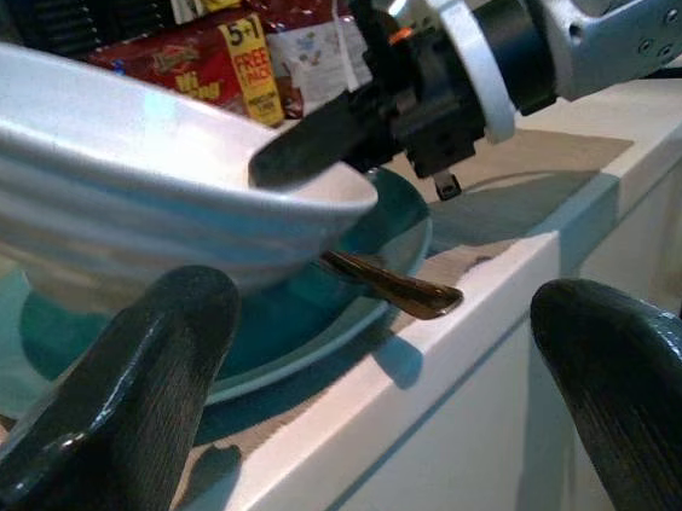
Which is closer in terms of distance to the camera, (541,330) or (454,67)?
(541,330)

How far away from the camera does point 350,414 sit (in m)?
0.188

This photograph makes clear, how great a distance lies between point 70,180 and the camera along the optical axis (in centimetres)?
10.8

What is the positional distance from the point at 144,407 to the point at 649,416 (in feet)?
0.221

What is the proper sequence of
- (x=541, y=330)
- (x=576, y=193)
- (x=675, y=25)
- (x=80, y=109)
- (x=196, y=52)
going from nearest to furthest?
(x=541, y=330), (x=675, y=25), (x=80, y=109), (x=576, y=193), (x=196, y=52)

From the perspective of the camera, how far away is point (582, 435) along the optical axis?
0.283ft

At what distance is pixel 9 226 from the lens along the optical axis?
12.4cm

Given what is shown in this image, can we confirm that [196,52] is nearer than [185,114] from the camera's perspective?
No

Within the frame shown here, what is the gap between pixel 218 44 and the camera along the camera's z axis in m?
0.488

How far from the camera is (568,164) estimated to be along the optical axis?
0.343m

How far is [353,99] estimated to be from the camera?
20.5 cm

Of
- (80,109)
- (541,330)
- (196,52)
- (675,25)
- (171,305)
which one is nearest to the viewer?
(171,305)

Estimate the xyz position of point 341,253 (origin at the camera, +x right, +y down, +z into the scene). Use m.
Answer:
(0.000, -0.001, 0.241)

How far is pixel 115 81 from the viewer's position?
0.249 m

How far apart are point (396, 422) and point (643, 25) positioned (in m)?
0.182

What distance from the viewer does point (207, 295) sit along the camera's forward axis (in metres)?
0.086

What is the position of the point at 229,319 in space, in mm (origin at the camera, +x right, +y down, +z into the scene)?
(-22, 12, 96)

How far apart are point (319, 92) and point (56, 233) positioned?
18.65 inches

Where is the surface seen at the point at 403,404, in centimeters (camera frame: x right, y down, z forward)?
(2.6, 6.3, 20.9)

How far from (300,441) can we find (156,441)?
119 mm

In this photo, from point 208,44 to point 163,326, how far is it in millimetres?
476

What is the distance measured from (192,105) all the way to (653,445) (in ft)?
0.836
